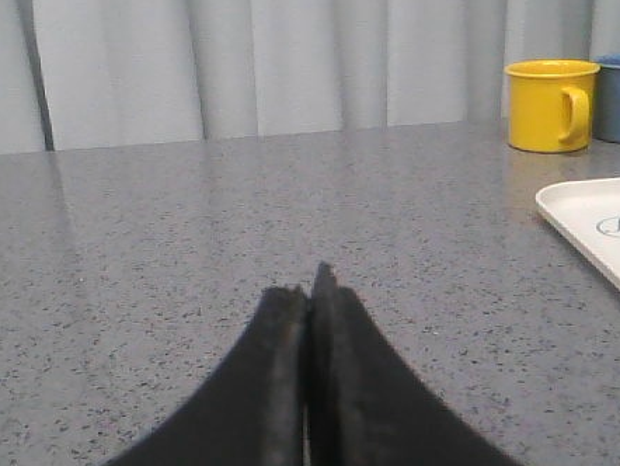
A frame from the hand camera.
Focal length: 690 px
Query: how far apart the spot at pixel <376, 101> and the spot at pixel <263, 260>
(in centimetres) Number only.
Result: 35.6
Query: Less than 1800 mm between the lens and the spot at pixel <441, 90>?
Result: yes
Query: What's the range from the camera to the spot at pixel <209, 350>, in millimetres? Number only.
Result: 327
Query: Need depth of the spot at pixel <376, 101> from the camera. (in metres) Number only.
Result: 0.724
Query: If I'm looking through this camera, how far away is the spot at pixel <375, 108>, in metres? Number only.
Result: 0.726
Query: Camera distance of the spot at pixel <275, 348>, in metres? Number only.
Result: 0.096
